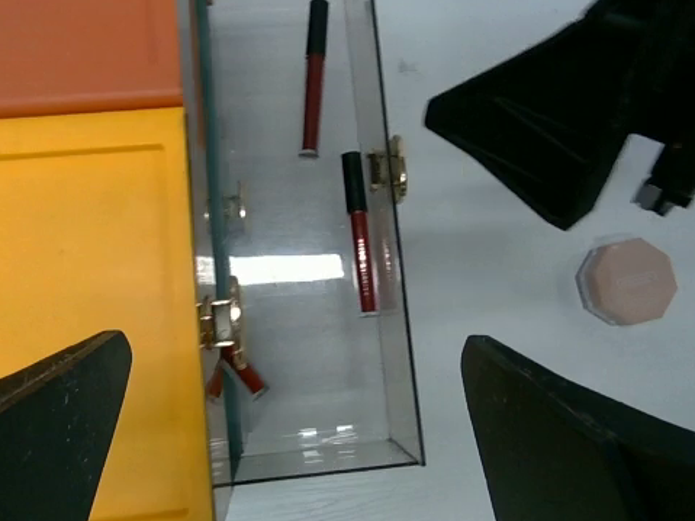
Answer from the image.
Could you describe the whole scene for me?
A clear box with gold-coloured metal fittings sits on a pale surface, with slim red tubes with black caps lying in it. To its left are a bright yellow item and an orange one, and to its right is a small pinkish octagonal object. Dark, angular gripper parts reach in from the edges of the view.
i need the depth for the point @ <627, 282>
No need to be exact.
Depth: 17 inches.
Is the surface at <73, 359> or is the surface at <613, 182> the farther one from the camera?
The surface at <613, 182> is further.
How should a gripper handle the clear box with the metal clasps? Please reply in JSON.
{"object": "clear box with gold-coloured clasps", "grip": "gentle but steady, on the rigid walls", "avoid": "pulling on the clasps or scratching the clear sides", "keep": "level, so the loose items inside don't slide or spill"}
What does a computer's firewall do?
Filters network traffic
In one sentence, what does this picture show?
A robot or hand-held gripper's dark jaws are over a pale surface with a clear box holding slim red tubes with black caps, next to orange and yellow items and a small pinkish octagonal object.
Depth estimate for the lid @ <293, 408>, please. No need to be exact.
Approximately 17 inches.
